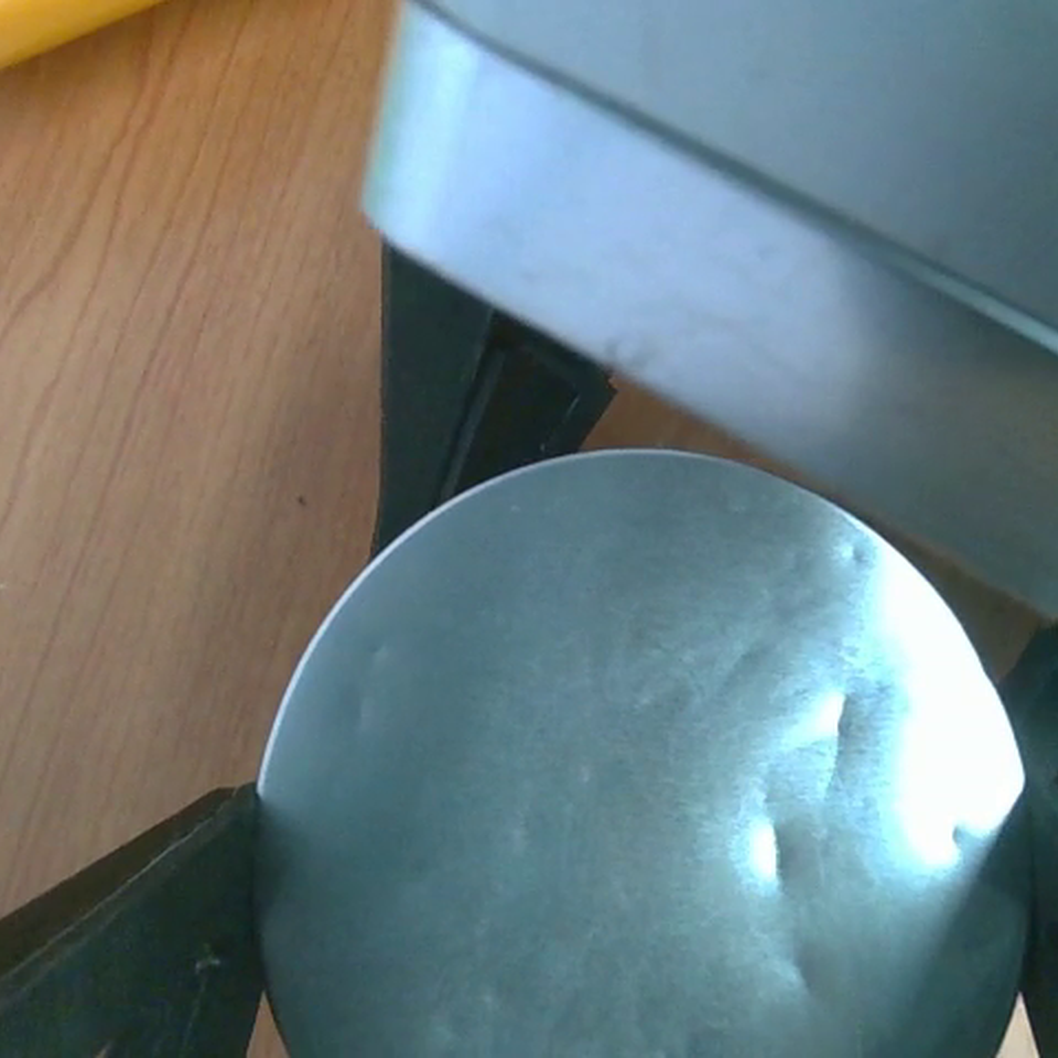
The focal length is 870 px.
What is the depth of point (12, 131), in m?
0.19
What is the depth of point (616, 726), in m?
0.09
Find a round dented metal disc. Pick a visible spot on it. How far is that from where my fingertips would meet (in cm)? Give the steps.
Where the fingertips would meet: pixel (641, 844), depth ≈ 9.5 cm
Round dented metal disc: pixel (640, 770), depth ≈ 8.9 cm
Forward = object depth - fingertip depth = 8.9 - 9.5 = -0.6 cm
Right of the fingertips ≈ 0.0 cm
Down from the fingertips ≈ -1.0 cm
Total distance = √(forward² + right² + down²) = √((-0.6)² + 0.0² + (-1.0)²) = 1.2 cm
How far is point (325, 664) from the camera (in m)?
0.09
